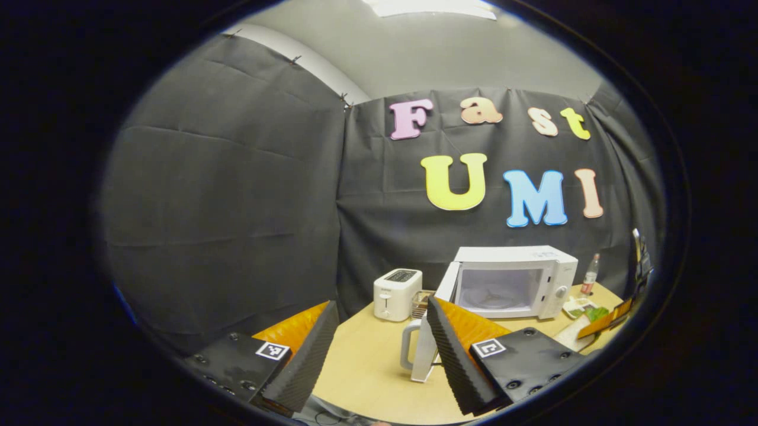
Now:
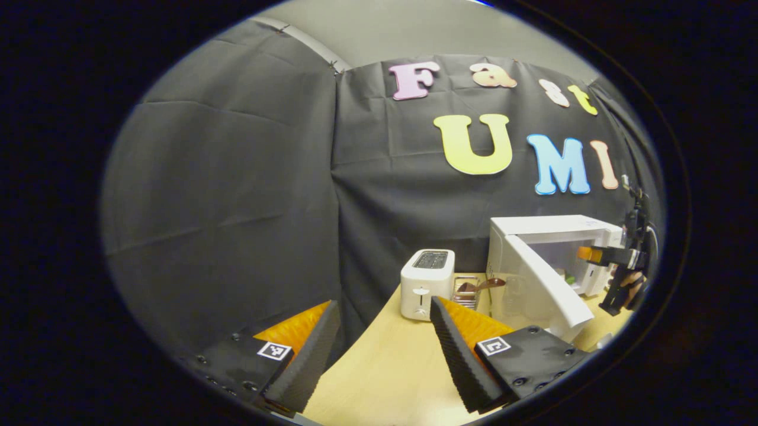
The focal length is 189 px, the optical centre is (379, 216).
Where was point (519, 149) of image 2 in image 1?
[494, 186]
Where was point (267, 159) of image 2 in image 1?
[286, 190]
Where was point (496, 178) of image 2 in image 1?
[471, 212]
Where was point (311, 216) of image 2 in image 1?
[317, 236]
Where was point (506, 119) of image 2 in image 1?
[484, 158]
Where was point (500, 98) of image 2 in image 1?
[483, 135]
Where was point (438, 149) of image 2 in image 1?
[422, 188]
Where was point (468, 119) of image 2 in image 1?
[450, 160]
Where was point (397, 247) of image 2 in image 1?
[384, 266]
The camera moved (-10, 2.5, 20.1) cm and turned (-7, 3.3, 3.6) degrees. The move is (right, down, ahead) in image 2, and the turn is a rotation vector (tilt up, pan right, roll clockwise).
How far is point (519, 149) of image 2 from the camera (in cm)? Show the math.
Match in image 1: (494, 186)
Lens distortion: too large to triangulate
Depth by eye ~ 63.0 cm
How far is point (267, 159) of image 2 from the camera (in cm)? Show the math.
Match in image 1: (286, 190)
Lens distortion: too large to triangulate
Depth by eye ~ 56.3 cm
